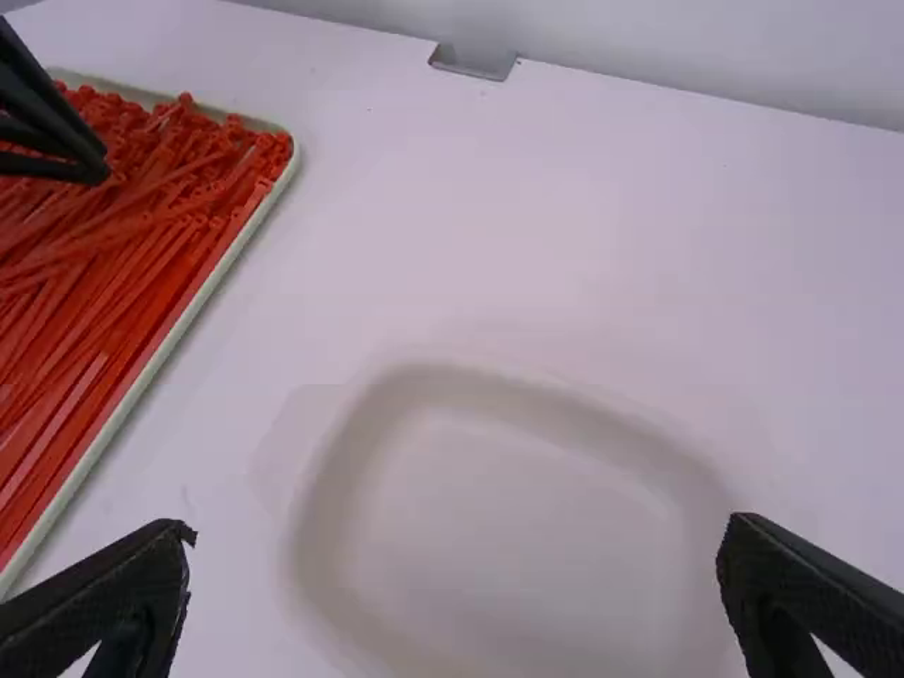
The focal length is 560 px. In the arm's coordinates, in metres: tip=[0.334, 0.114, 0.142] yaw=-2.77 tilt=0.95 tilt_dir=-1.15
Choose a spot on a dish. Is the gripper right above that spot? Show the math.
Dish: pixel (509, 523)
Spot straight below the gripper: (487, 607)
Offset right in the image ≈ 0.011 m
Offset up in the image ≈ 0.037 m
Image right, in the arm's axes = (cos(yaw), sin(yaw)) = (cos(-2.77), sin(-2.77)) = (-0.932, -0.363)
Image up, in the arm's axes = (-sin(yaw), cos(yaw)) = (0.363, -0.932)
Move = offset right · image right + offset up · image up = 0.011 · (-0.932, -0.363) + 0.037 · (0.363, -0.932) = (0.003, -0.038) m
New position = tip + move = (0.334, 0.114) + (0.003, -0.038) = (0.337, 0.076) m
Distance to move = √(0.003² + (-0.038)²) = 0.038 m
Lined up (within 0.02 m)? 0.038 ≥ 0.02, so no
